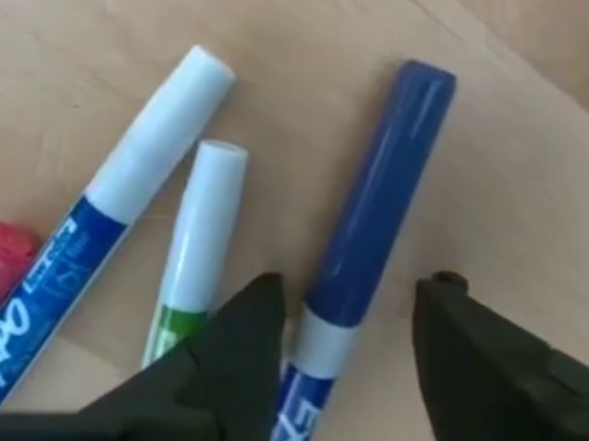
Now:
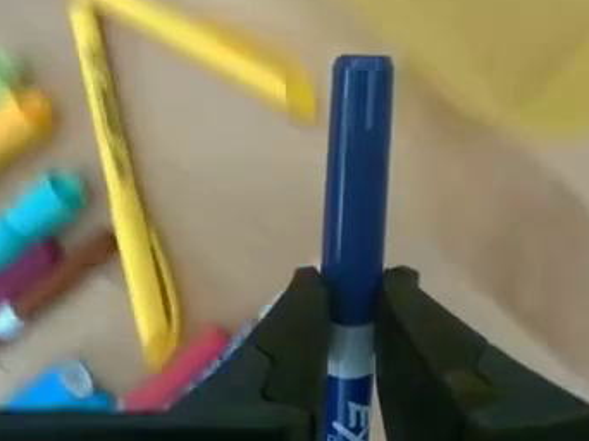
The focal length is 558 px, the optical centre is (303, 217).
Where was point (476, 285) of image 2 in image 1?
[531, 74]
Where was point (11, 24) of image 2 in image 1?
out of view
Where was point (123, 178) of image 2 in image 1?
out of view
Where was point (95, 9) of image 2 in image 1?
out of view
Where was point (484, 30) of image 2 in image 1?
out of view
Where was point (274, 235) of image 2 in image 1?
[93, 9]
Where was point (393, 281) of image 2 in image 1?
on the gripper
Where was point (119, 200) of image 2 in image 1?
out of view
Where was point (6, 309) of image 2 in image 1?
out of view
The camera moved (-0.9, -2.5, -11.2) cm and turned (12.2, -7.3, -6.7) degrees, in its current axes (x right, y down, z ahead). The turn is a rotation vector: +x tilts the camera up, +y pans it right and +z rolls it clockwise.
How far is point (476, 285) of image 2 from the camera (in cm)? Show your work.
Same point in image 1: (531, 74)
Lens distortion: small
With the camera's turn undone = (531, 74) rotated by (-12.2, 7.3, 6.7) degrees = (620, 223)
Disparity in x = 620 - 476 = 144 px
Pixels from centre = 620 - 303 = 317 px
Depth = (focal length * move right - pixels from centre * move ahead) / disparity = (558 * (-0.9) - 317 * (-11.2)) / 144 = (-502.2 - (-3550.4)) / 144 = 3048.2 / 144 = 21.2 cm
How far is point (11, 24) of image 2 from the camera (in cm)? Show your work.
Same point in image 1: out of view, so can't triangulate
Depth by eye ≈ 21.3 cm
